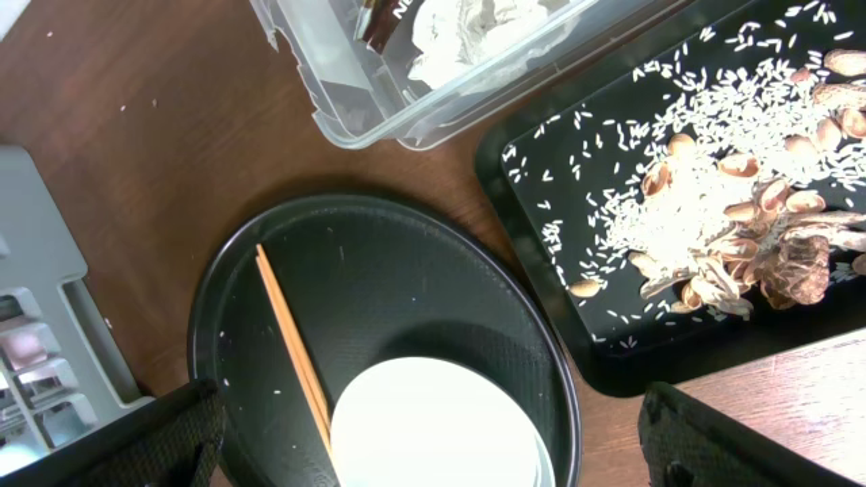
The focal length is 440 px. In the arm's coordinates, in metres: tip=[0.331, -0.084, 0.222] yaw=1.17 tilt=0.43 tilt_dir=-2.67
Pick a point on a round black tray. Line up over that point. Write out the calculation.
Round black tray: at (398, 291)
Where the gripper would land: (540, 245)
Offset right in the image ≈ -0.109 m
Offset up in the image ≈ -0.043 m
Image right, in the arm's axes = (cos(yaw), sin(yaw)) = (cos(1.17), sin(1.17)) = (0.390, 0.921)
Image up, in the arm's axes = (-sin(yaw), cos(yaw)) = (-0.921, 0.390)
Move = offset right · image right + offset up · image up = -0.109 · (0.390, 0.921) + (-0.043) · (-0.921, 0.390) = (-0.003, -0.117) m
Goal = tip + move = (0.331, -0.084) + (-0.003, -0.117) = (0.328, -0.201) m
Length of the move = √((-0.003)² + (-0.117)²) = 0.117 m
Already lined up (within 0.02 m)? 0.117 ≥ 0.02, so no
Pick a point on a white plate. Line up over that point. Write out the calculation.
White plate: at (430, 430)
Where the gripper would land: (540, 245)
Offset right in the image ≈ -0.080 m
Offset up in the image ≈ -0.157 m
Image right, in the arm's axes = (cos(yaw), sin(yaw)) = (cos(1.17), sin(1.17)) = (0.390, 0.921)
Image up, in the arm's axes = (-sin(yaw), cos(yaw)) = (-0.921, 0.390)
Move = offset right · image right + offset up · image up = -0.080 · (0.390, 0.921) + (-0.157) · (-0.921, 0.390) = (0.113, -0.135) m
Goal = tip + move = (0.331, -0.084) + (0.113, -0.135) = (0.444, -0.219) m
Length of the move = √(0.113² + (-0.135)²) = 0.176 m
Already lined up (within 0.02 m)? 0.176 ≥ 0.02, so no
